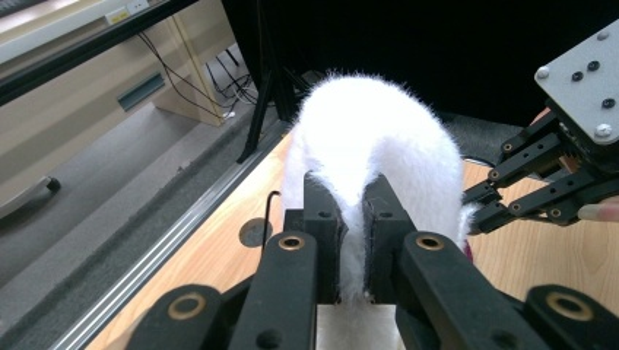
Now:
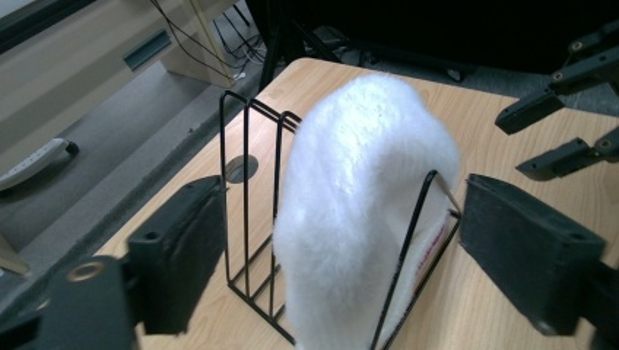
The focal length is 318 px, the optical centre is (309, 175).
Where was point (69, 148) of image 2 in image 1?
[50, 184]
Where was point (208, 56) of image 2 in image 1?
[199, 96]
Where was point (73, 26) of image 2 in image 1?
[71, 70]
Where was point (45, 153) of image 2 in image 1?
[24, 192]
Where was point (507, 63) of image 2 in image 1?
[481, 113]
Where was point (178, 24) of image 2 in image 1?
[173, 67]
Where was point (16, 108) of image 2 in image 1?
[5, 150]
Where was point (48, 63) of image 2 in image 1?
[43, 105]
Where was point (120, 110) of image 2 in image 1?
[106, 145]
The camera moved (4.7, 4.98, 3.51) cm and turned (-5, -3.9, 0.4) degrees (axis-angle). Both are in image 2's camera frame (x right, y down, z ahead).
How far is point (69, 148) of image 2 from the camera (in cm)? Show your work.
Same point in image 1: (50, 184)
Lens distortion: small
With the camera's turn undone = (50, 184) rotated by (5, 3.9, -0.4) degrees = (84, 158)
Shift in x = 84 − 69 = 15 px
Pixels from centre = 84 − 309 = -225 px
Depth = (focal length × move right − pixels from centre × move ahead) / shift = (318 × 4.7 − (-225) × 3.51) / 15 = (1494.6 − (-789.75)) / 15 = 2284.35 / 15 = 152.3 cm
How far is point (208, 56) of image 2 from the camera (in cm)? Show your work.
Same point in image 1: (199, 96)
Lens distortion: small
With the camera's turn undone = (199, 96) rotated by (5, 3.9, -0.4) degrees = (220, 69)
Shift in y = 69 − 56 = 13 px
Pixels from centre = 69 − 175 = -106 px
Depth = (focal length × move down − pixels from centre × move ahead) / shift = (318 × 4.98 − (-106) × 3.51) / 13 = (1583.64 − (-372.06)) / 13 = 1955.7 / 13 = 150.4 cm
